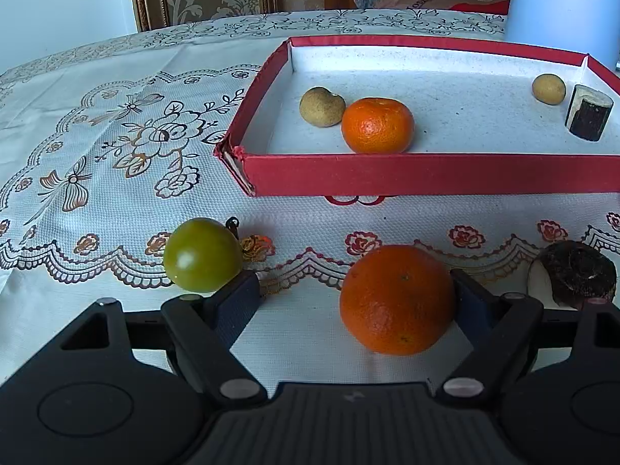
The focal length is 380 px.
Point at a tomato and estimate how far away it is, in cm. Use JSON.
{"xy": [202, 254], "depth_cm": 14.9}
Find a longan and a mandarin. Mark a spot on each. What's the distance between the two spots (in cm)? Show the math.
Longan: at (322, 106), depth ≈ 26.0 cm
Mandarin: at (378, 125), depth ≈ 22.3 cm
Offset in the image plane ≈ 4.1 cm
Depth offset = 26.0 - 22.3 = 3.7 cm
Distance = √(offset in the image plane² + depth offset²) = √(4.1² + 3.7²) = 5.5 cm
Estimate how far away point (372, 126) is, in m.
0.22
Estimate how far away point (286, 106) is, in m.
0.30
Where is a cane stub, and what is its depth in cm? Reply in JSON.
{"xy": [589, 112], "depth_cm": 24.8}
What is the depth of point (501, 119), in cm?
28.5
